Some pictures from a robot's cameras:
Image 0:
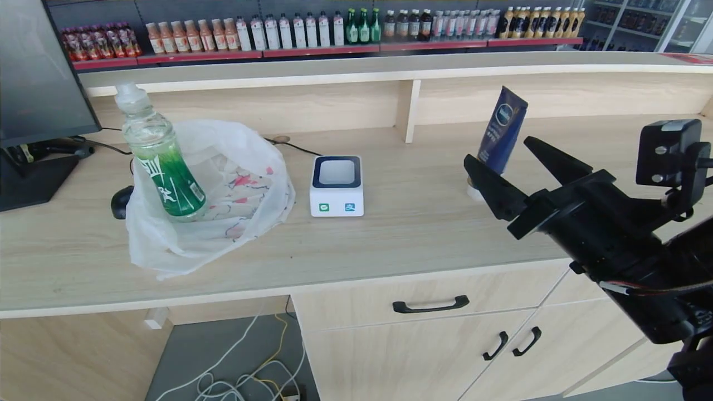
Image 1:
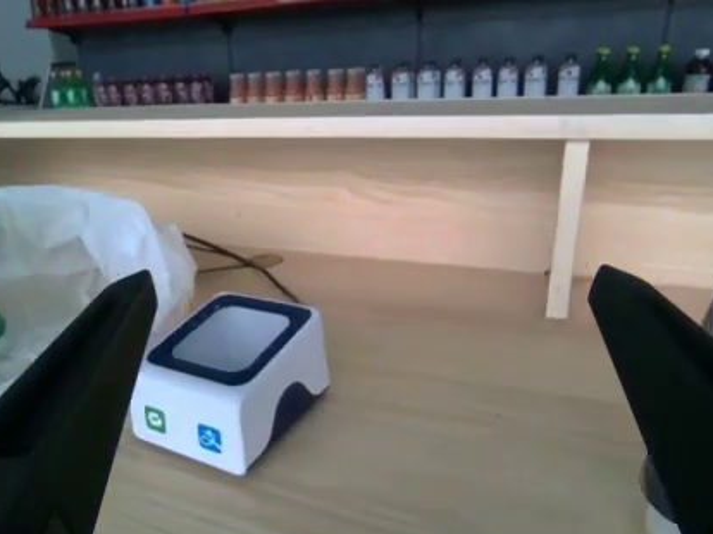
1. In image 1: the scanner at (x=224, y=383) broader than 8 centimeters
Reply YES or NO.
YES
